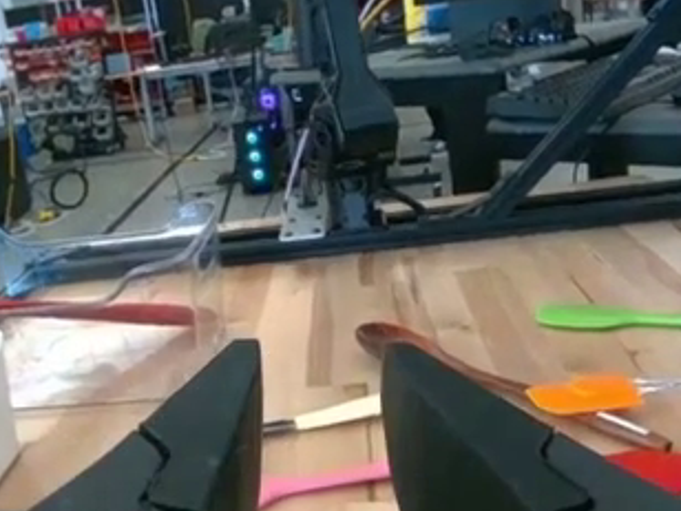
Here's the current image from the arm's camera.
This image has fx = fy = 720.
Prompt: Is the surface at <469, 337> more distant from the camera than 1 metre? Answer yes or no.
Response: No

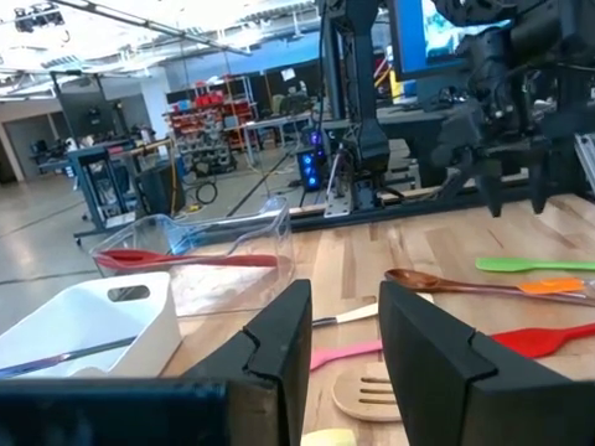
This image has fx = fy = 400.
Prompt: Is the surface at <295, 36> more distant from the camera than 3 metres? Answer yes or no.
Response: Yes

